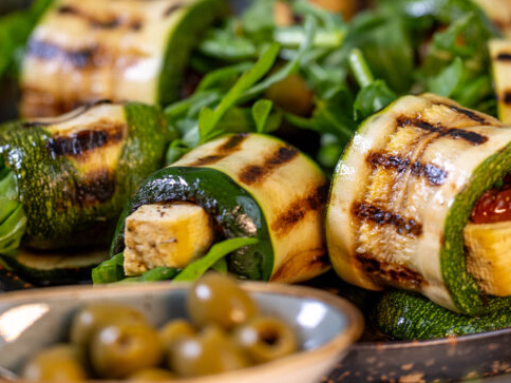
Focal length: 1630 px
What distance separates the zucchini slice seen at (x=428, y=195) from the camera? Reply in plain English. The range from the camera to the zucchini slice seen at (x=428, y=195) is 0.367 m.
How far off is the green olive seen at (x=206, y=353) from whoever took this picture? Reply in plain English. The distance between the lens and the green olive seen at (x=206, y=353) is 0.318 m.
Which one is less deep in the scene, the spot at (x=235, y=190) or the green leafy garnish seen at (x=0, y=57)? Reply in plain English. Comparing the spot at (x=235, y=190) with the green leafy garnish seen at (x=0, y=57), the nearer to the camera is the spot at (x=235, y=190).
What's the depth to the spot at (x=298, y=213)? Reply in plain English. The picture puts the spot at (x=298, y=213) at a depth of 0.381 m.
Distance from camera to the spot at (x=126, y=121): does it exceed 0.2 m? yes
